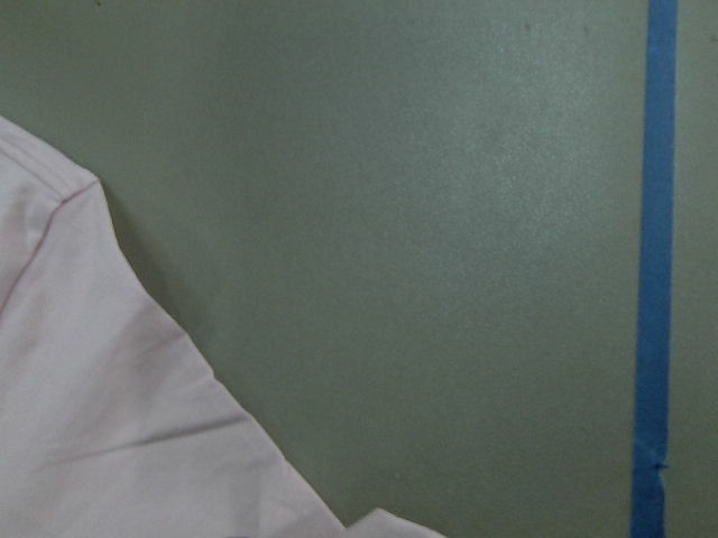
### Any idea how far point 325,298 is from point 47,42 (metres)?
0.156

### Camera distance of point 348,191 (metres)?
0.184

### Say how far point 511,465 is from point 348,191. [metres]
0.105

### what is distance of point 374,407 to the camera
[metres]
0.167

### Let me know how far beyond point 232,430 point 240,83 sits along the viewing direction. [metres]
0.028

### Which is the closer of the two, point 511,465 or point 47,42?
point 511,465

